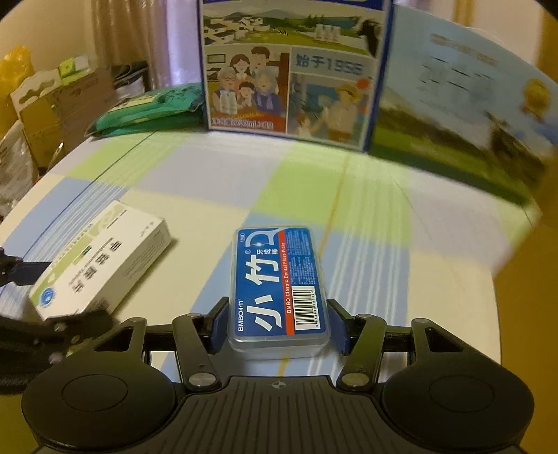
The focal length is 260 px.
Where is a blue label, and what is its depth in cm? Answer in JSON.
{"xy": [278, 295], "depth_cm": 13.1}
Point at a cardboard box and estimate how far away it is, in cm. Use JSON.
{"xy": [101, 264], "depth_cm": 15.7}
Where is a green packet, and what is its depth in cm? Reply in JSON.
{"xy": [150, 106], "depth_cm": 31.8}
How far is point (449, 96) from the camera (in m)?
0.214
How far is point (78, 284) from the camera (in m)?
0.143
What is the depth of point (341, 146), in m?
0.310
